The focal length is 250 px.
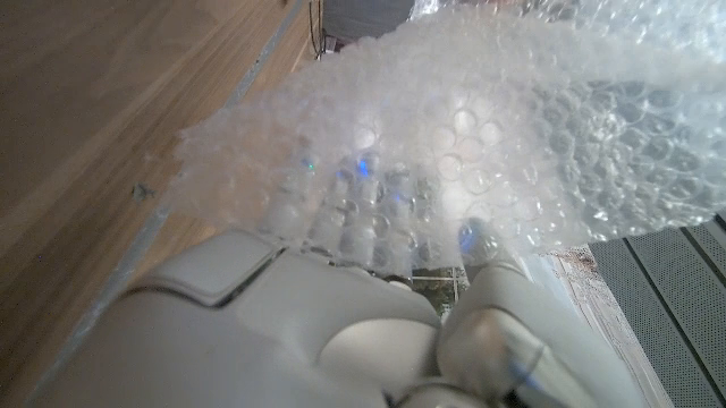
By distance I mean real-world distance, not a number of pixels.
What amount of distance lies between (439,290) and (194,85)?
0.470 m

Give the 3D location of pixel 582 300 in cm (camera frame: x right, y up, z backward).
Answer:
(49.1, -18.6, -57.6)

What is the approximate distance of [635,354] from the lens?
1.753 ft

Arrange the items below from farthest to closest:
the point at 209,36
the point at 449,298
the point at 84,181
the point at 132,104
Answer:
1. the point at 449,298
2. the point at 209,36
3. the point at 132,104
4. the point at 84,181

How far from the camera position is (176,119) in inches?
8.62

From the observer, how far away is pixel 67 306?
153 millimetres

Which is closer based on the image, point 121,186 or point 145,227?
point 121,186

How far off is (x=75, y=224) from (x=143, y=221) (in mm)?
52

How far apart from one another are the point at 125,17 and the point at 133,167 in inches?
3.46

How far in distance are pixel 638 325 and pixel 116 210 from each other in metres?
1.660

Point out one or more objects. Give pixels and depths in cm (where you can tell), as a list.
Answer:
- wrap (512, 135)
- table (102, 113): 15.4 cm

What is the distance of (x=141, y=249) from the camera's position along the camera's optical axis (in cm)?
20.5

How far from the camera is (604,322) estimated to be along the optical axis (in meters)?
0.558

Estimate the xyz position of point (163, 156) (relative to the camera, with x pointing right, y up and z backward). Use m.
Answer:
(-0.171, 0.044, -0.212)

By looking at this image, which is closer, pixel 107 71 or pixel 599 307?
pixel 107 71

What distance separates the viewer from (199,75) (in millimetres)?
240

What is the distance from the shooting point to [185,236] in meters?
0.263

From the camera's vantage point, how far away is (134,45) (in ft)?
0.551
